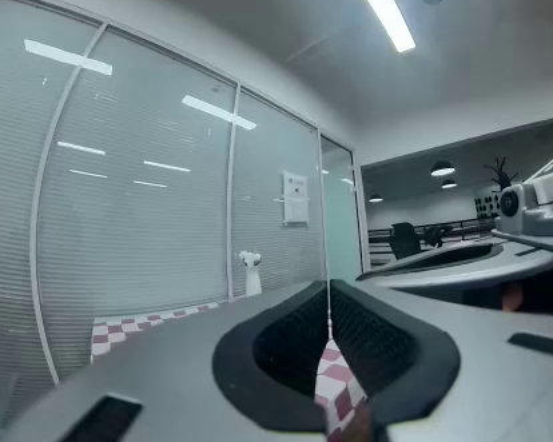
Q: Which one is closer up, point x=325, y=166 or point x=193, y=291?
A) point x=325, y=166 B) point x=193, y=291
A: B) point x=193, y=291
Q: Give the depth of point x=505, y=112 relative to the camera.
A) 203.9 cm B) 111.7 cm
A: B) 111.7 cm
Q: How far from the camera would you say point x=494, y=70 is?
A) 72.2 cm B) 107.2 cm C) 159.2 cm
A: B) 107.2 cm
Q: How much distance separates the camera from point x=168, y=118?
A) 111.3 cm B) 15.5 cm C) 30.0 cm D) 57.7 cm
A: A) 111.3 cm
Q: Looking at this photo, what's the depth of point x=168, y=183?
A) 30.7 cm B) 47.5 cm C) 114.0 cm D) 73.6 cm
A: C) 114.0 cm
Q: what is distance of point x=191, y=184 to the camera
A) 66.7 cm B) 19.6 cm C) 122.9 cm D) 36.2 cm
A: C) 122.9 cm
Q: Length of the straight line joining point x=191, y=184 and point x=168, y=183?
A) 13.7 cm B) 6.5 cm
A: A) 13.7 cm
Q: Estimate, in the real 3D scene, the distance from point x=193, y=291 to point x=494, y=70.
A) 225.1 cm B) 378.0 cm C) 1066.6 cm D) 635.0 cm
A: B) 378.0 cm
